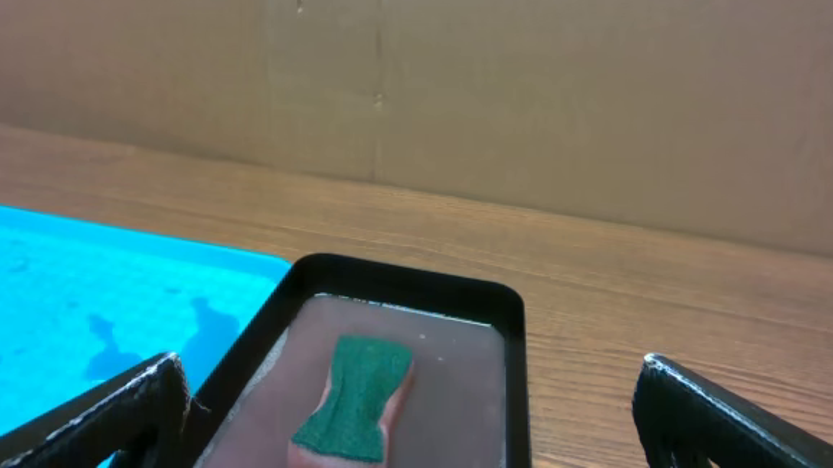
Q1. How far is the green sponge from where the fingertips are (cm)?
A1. about 23.0 cm

